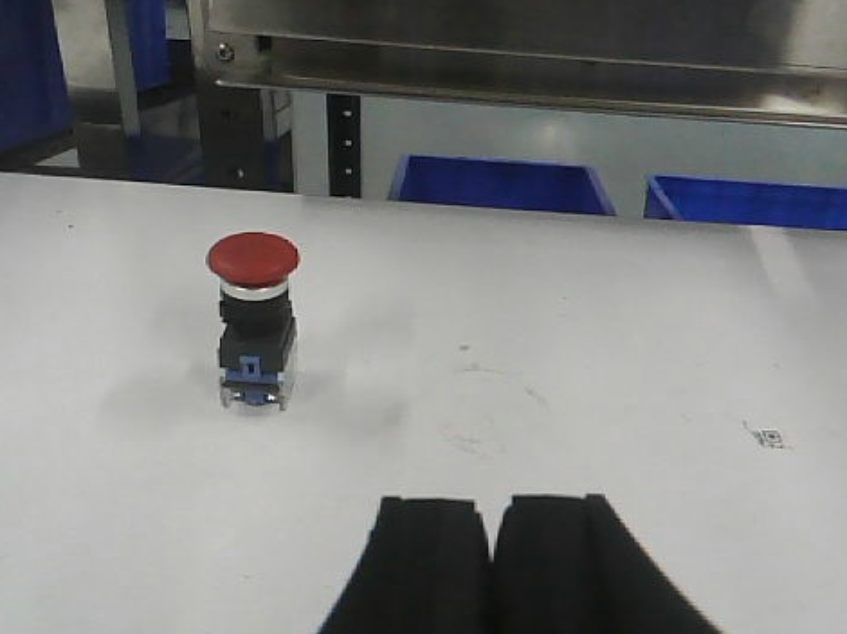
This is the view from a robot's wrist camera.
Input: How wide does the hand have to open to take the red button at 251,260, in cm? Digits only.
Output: 3.7
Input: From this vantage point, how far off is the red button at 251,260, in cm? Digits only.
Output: 37.9
